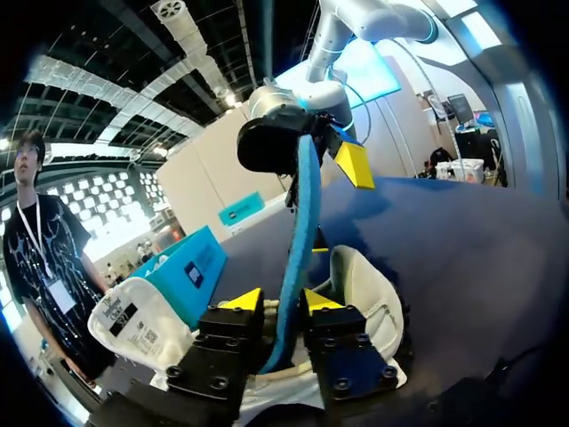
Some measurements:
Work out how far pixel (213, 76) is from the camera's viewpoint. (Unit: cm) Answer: Roughly 456.2 cm
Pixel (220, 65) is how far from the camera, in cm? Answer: Roughly 452.2 cm
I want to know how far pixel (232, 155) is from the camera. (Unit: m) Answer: Roughly 2.104 m
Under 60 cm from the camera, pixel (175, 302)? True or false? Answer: True
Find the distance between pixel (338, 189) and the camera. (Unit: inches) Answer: Roughly 30.5 in
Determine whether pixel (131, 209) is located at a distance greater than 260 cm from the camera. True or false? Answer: True
